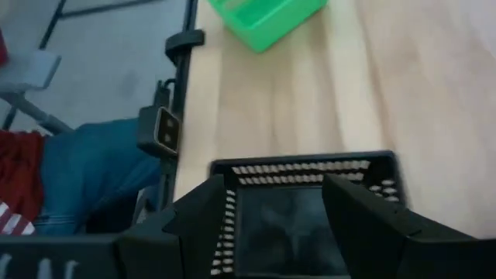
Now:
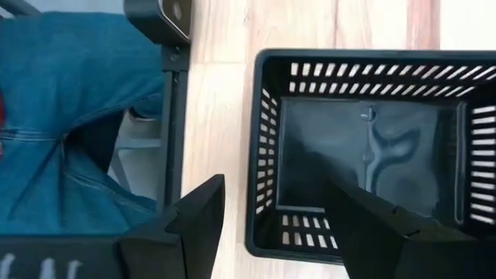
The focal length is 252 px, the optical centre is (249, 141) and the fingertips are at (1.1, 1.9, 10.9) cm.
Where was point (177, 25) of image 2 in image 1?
[167, 146]
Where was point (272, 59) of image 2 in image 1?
[219, 166]
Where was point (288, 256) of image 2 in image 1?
out of view
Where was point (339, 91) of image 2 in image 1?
[276, 181]
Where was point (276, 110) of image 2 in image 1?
[233, 198]
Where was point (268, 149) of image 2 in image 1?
[224, 226]
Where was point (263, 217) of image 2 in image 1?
[220, 278]
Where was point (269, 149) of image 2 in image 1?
[225, 226]
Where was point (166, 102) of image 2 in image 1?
[160, 194]
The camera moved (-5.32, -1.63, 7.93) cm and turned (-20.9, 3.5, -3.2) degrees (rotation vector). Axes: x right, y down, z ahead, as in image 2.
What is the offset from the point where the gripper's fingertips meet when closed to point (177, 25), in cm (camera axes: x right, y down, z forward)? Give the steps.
Match in image 1: (167, 146)
Lens distortion: small
Corrected for the turn = (167, 146) rotated by (20.9, -3.5, 3.2) degrees = (146, 44)
Shift in x = 146 − 177 = -31 px
Pixels from centre = 146 − 249 = -103 px
Depth = (focal length × move right − pixels from centre × move ahead) ÷ shift = (252 × (-5.32) − (-103) × 7.93) ÷ (-31) = (-1340.64 − (-816.79)) ÷ (-31) = -523.85 ÷ (-31) = 16.9 cm
Right of the camera = (x − centre x) × depth ÷ focal length = (177 − 249) × 16.9 ÷ 252 = -4.8 cm
Down from the camera = (y − centre y) × depth ÷ focal length = (25 − 141) × 16.9 ÷ 252 = -7.8 cm
From the fingertips = (right, down, depth) − fingertips = (-4.8, -7.8, 16.9) − (1.1, 1.9, 10.9) = (-5.9, -9.7, 6.0) cm
Between the fingers? no
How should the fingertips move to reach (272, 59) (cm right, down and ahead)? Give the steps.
Match in image 1: (219, 166)
Lens distortion: small
Corrected for the turn = (219, 166) rotated by (20.9, -3.5, 3.2) degrees = (203, 70)
Shift in x = 203 − 272 = -69 px
Pixels from centre = 203 − 249 = -46 px
Depth = (focal length × move right − pixels from centre × move ahead) ÷ shift = (252 × (-5.32) − (-46) × 7.93) ÷ (-69) = (-1340.64 − (-364.78)) ÷ (-69) = -975.86 ÷ (-69) = 14.1 cm
Right of the camera = (x − centre x) × depth ÷ focal length = (272 − 249) × 14.1 ÷ 252 = 1.3 cm
Down from the camera = (y − centre y) × depth ÷ focal length = (59 − 141) × 14.1 ÷ 252 = -4.6 cm
From the fingertips = (right, down, depth) − fingertips = (1.3, -4.6, 14.1) − (1.1, 1.9, 10.9) = (0.2, -6.5, 3.2) cm
Between the fingers? no
